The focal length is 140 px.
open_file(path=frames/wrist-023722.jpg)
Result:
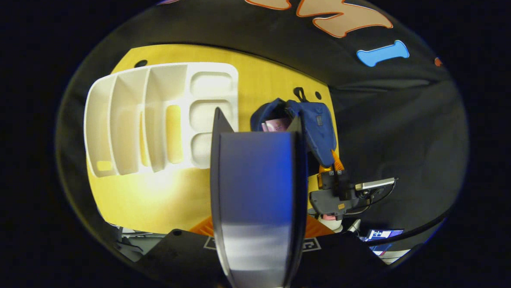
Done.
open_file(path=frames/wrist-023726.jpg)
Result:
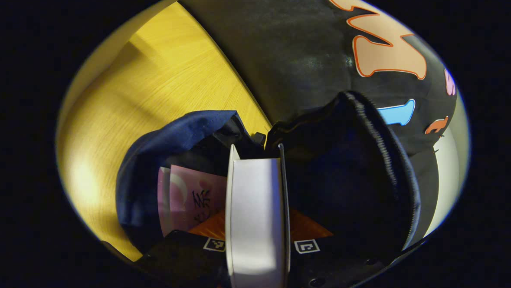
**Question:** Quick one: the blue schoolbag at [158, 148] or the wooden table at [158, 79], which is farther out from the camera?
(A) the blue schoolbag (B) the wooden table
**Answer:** (B) the wooden table

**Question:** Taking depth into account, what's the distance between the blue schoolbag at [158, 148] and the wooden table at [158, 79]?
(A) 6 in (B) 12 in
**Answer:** (A) 6 in

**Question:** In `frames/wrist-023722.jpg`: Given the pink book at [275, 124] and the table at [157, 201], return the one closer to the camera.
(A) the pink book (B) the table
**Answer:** (B) the table

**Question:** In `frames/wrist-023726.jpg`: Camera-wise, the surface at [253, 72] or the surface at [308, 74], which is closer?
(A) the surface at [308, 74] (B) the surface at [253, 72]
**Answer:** (A) the surface at [308, 74]

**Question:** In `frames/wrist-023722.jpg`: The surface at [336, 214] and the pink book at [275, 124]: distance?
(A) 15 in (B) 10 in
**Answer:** (A) 15 in

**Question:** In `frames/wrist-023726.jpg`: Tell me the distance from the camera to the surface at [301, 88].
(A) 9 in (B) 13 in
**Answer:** (B) 13 in

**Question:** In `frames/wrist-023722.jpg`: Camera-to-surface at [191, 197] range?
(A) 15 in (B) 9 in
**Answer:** (A) 15 in

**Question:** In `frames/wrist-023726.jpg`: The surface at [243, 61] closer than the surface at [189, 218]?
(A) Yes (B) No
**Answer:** (B) No

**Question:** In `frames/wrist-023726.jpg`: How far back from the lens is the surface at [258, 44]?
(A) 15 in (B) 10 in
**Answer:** (B) 10 in

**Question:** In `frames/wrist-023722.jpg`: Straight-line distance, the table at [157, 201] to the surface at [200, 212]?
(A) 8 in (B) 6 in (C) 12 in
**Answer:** (B) 6 in

